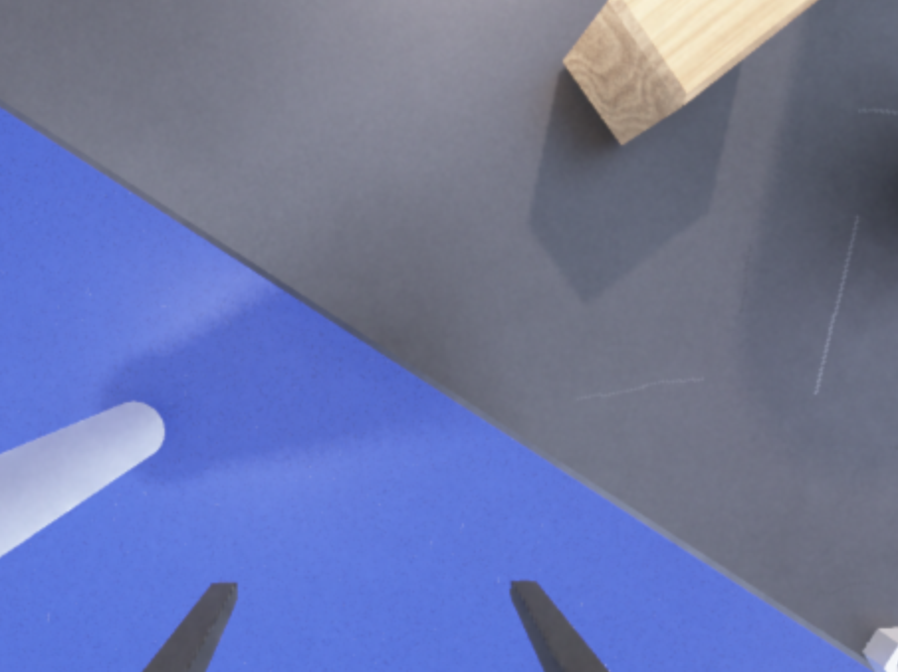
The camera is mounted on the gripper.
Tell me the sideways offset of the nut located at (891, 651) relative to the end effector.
right: 13.4 centimeters

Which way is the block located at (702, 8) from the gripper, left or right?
right

